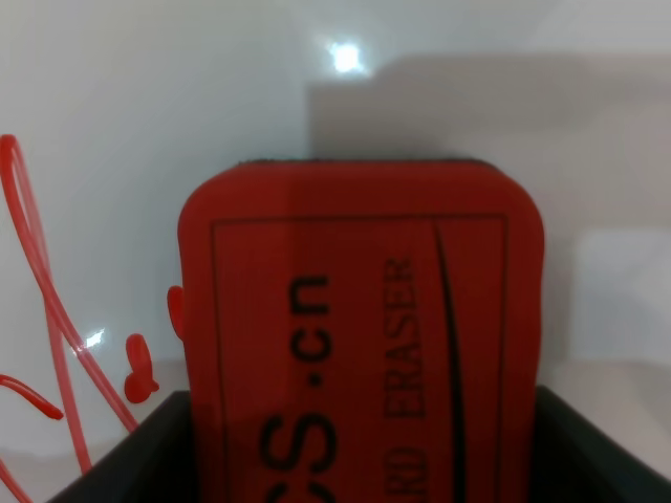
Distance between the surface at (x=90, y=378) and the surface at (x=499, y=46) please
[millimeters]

92 millimeters

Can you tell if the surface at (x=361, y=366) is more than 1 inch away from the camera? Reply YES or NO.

YES

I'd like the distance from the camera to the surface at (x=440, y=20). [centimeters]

10.1 centimeters

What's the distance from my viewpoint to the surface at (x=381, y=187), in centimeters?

8.8 centimeters

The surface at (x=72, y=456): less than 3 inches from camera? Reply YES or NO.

NO

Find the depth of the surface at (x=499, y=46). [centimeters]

10.2 centimeters

